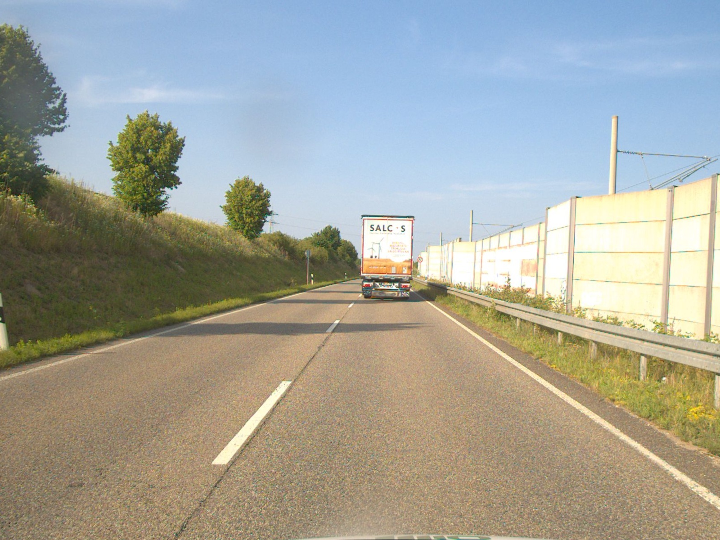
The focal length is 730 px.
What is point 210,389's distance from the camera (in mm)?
9012

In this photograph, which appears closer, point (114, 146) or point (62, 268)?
point (62, 268)

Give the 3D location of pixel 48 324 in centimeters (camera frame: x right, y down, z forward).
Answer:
(-737, 122, 1757)

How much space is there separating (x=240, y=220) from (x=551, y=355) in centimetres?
6162

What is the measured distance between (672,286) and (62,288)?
61.1ft

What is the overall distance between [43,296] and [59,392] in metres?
12.1

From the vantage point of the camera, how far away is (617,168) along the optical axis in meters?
29.6

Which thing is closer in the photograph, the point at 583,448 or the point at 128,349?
the point at 583,448

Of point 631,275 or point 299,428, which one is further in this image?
point 631,275

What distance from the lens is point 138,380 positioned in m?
9.51

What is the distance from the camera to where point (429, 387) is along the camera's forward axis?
9.50 m

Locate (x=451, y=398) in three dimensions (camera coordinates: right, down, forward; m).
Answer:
(1.09, 1.46, 8.62)

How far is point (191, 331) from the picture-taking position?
16.5 meters

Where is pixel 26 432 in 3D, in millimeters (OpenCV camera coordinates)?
(-2881, 1336, 6432)

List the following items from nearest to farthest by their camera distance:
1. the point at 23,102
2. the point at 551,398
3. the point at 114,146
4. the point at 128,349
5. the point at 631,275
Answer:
the point at 551,398
the point at 128,349
the point at 631,275
the point at 23,102
the point at 114,146

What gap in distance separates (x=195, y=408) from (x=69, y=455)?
2.01 m

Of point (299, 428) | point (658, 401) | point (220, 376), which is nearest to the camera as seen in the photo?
point (299, 428)

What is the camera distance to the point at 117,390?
28.0 feet

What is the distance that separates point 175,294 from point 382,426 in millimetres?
23544

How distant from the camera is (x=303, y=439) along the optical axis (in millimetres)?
6497

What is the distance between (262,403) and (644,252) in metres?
19.5

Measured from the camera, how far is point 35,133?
27.2 meters

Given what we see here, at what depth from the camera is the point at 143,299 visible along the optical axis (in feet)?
84.7
